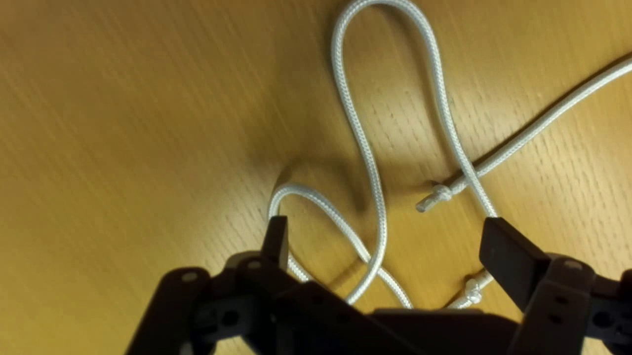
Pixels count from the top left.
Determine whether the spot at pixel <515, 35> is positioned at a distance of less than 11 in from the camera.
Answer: Yes
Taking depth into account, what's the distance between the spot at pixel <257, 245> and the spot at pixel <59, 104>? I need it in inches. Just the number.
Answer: 5.4
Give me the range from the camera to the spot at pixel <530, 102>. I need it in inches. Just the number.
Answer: 8.2
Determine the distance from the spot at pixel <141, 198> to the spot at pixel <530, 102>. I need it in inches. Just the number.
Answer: 9.2
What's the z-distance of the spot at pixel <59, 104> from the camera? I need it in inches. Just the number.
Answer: 7.9
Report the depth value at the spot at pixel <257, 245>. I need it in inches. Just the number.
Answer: 8.9
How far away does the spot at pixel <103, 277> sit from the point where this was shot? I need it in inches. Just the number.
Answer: 9.0
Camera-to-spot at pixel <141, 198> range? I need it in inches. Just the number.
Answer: 8.5
